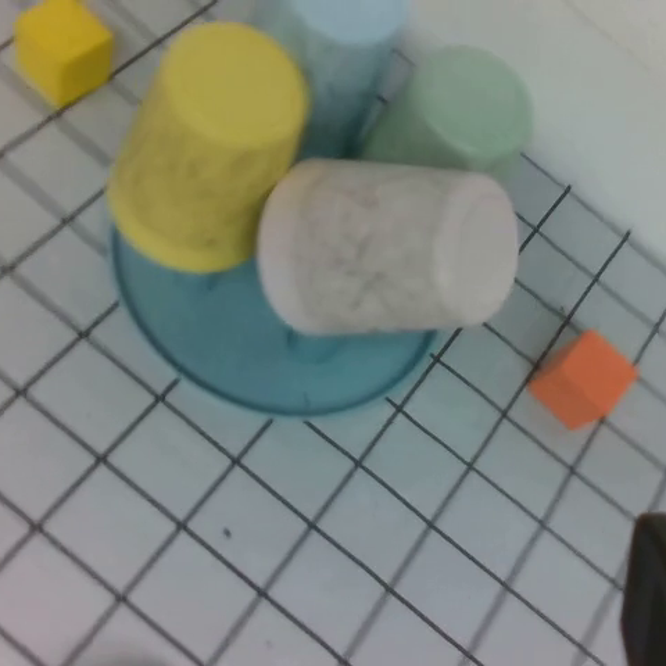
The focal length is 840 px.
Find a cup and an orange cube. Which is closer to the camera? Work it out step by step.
Cup: pixel (386, 249), depth ≈ 32.2 cm
Orange cube: pixel (582, 376), depth ≈ 46.5 cm
Compare the depths: 32.2 < 46.5
Closer: cup
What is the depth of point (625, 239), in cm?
56.3
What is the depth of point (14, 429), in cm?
39.4
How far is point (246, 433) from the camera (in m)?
0.427
